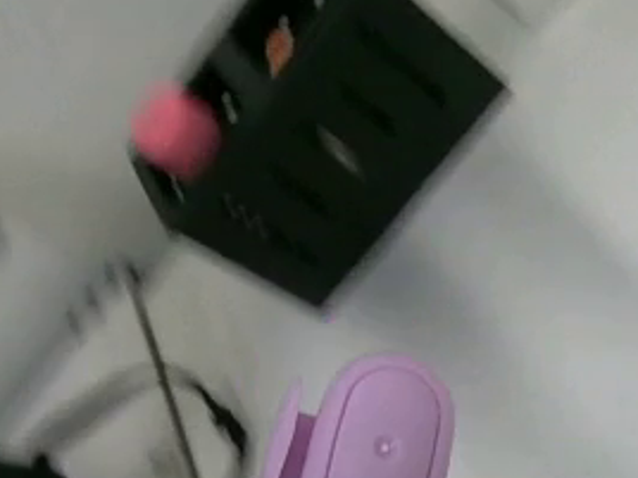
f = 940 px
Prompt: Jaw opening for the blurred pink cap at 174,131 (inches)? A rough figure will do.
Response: I'd say 2 in.

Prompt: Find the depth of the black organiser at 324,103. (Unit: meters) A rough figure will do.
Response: It's roughly 0.52 m from the lens.

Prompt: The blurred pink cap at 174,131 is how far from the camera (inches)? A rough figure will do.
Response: 21 in from the camera.

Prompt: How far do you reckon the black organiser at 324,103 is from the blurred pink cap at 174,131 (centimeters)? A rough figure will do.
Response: Roughly 9 cm.

